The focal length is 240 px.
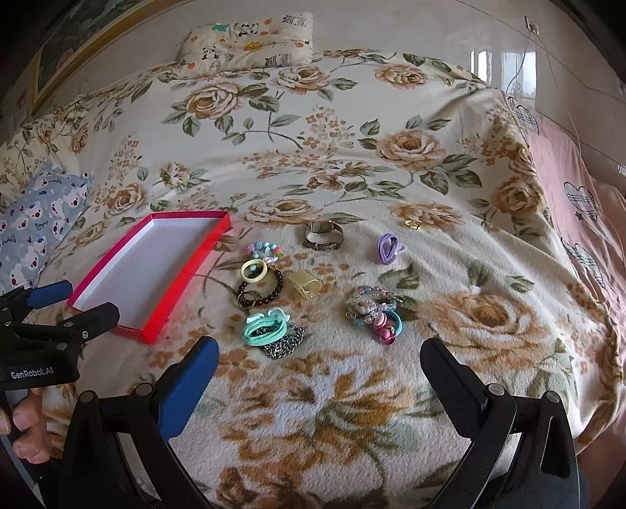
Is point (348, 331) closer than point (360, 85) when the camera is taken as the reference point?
Yes

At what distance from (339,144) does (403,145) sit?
6.75 inches

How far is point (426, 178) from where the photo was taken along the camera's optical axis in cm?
53.6

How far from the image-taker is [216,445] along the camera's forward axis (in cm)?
13.6

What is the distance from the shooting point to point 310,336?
0.226m

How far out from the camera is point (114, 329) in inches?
8.53

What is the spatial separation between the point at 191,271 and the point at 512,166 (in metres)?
0.718

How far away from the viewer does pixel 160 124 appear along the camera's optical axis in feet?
1.604

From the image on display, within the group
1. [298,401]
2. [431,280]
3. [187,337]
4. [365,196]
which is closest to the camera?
[298,401]

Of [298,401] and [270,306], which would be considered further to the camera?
[270,306]

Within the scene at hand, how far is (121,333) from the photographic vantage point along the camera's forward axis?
8.49 inches

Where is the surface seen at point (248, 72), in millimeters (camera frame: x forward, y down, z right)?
(480, -540, -192)

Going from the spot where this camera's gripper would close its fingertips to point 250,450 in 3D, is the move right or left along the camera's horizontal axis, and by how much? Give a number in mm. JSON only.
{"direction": "left", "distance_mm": 51}

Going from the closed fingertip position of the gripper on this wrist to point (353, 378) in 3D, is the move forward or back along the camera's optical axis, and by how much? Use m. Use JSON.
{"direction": "forward", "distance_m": 0.054}

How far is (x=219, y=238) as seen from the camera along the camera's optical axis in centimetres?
38.5

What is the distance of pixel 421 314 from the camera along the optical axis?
0.769ft

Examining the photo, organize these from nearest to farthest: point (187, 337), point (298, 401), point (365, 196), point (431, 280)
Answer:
point (298, 401)
point (187, 337)
point (431, 280)
point (365, 196)

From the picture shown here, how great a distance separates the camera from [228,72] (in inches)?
18.47

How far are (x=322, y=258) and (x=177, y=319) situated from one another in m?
0.204

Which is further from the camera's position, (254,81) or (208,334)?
(254,81)

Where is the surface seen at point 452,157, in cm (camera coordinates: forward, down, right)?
(51.4, -29.2, 35.5)

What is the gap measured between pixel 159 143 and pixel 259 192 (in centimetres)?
37.7

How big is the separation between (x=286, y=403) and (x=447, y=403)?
0.425ft

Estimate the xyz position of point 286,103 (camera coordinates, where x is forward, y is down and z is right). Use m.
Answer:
(0.529, -0.438, -0.084)

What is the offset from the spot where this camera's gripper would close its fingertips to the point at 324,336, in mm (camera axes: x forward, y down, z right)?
(95, 28, 5)

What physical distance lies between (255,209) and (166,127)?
42.6 cm

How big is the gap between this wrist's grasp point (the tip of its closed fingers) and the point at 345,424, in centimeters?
8.6
